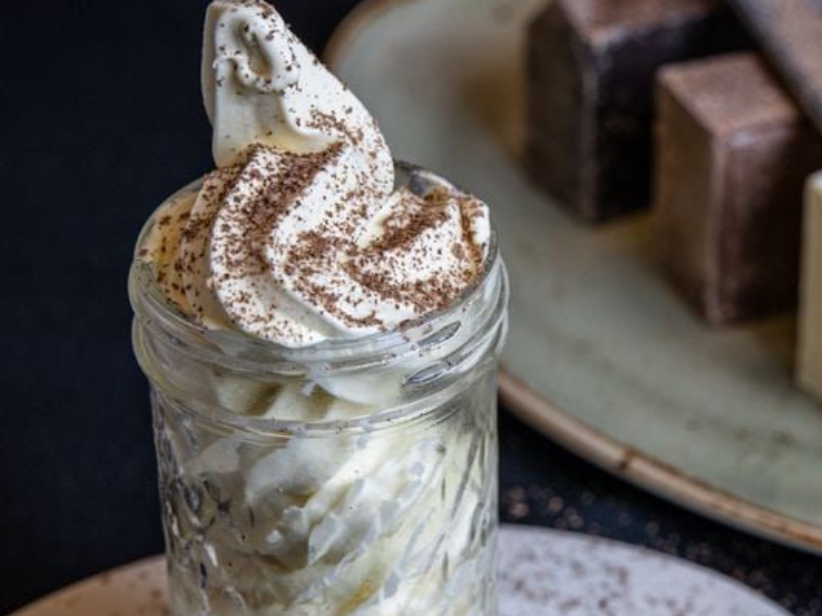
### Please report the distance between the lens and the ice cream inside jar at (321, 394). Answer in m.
0.564m

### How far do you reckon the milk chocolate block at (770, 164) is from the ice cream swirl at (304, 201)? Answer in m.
0.270m

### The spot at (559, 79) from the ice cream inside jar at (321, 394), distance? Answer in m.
0.312m

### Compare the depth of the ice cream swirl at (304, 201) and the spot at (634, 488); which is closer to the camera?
the ice cream swirl at (304, 201)

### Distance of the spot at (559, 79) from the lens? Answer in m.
0.863m

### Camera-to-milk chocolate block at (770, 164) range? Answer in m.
0.816m

